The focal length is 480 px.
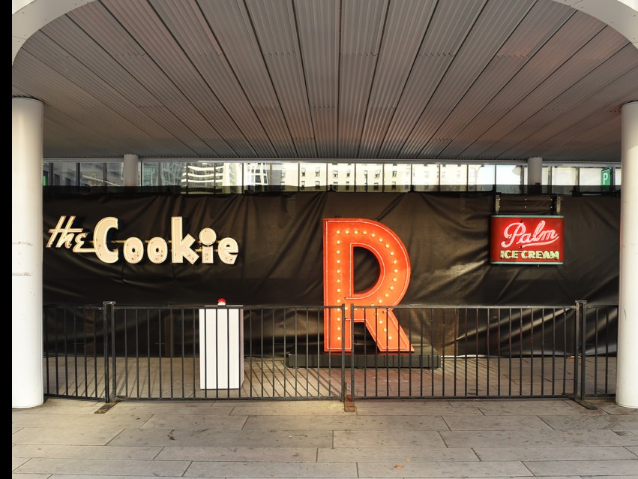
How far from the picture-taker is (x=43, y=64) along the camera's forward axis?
16.7ft

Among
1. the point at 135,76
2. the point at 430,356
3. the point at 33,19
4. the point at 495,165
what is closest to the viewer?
the point at 33,19

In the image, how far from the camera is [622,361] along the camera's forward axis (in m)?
5.71

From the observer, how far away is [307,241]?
879cm

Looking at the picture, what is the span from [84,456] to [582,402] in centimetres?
549

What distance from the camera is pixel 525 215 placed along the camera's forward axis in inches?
341

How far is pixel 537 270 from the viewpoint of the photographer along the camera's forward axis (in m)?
8.75

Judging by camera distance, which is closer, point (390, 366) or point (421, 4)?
point (421, 4)

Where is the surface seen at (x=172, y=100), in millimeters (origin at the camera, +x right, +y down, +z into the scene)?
(-1890, -1799, 6277)

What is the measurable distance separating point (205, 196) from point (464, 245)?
483 cm

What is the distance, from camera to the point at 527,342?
28.3 ft

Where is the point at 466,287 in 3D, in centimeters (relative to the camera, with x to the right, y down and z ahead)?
(270, 87, 872)

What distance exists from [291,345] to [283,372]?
1.09 meters

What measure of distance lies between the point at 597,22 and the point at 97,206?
322 inches

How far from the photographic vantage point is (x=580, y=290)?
8769 millimetres

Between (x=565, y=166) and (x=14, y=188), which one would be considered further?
(x=565, y=166)

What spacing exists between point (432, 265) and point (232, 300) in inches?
146

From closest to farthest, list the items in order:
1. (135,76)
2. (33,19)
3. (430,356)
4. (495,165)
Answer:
(33,19), (135,76), (430,356), (495,165)

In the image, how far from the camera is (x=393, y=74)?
5394 millimetres

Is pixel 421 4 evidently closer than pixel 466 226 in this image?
Yes

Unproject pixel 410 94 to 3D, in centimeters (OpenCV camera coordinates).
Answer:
(116, -183, 607)

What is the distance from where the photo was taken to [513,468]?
409 centimetres

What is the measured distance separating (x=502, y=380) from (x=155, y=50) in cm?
623
